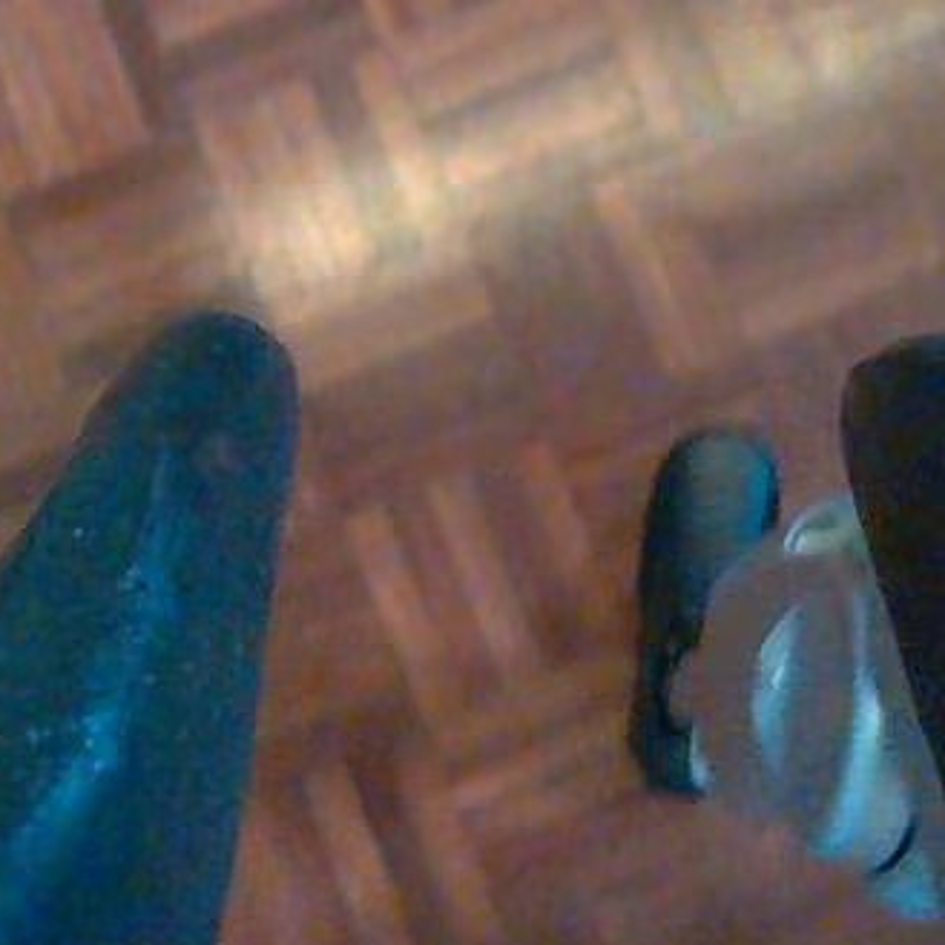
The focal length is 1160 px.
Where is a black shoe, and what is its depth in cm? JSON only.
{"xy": [710, 509], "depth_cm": 62.9}
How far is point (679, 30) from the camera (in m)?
0.688
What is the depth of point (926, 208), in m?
0.669
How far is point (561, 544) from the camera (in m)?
0.668
